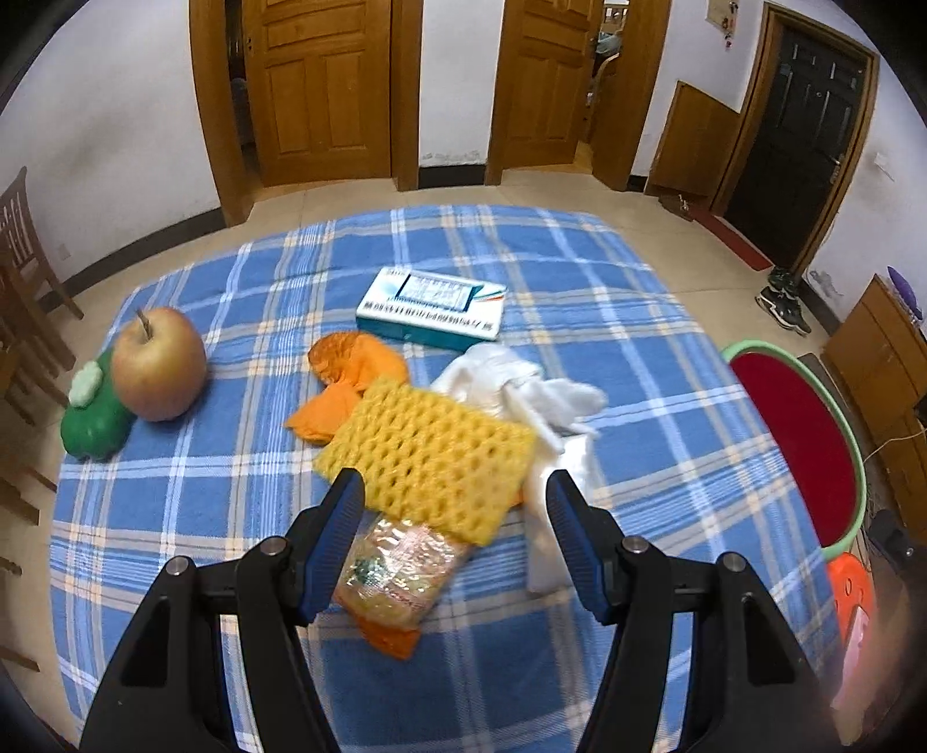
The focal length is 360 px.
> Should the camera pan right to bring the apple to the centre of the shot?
No
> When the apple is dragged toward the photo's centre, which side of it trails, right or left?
Left
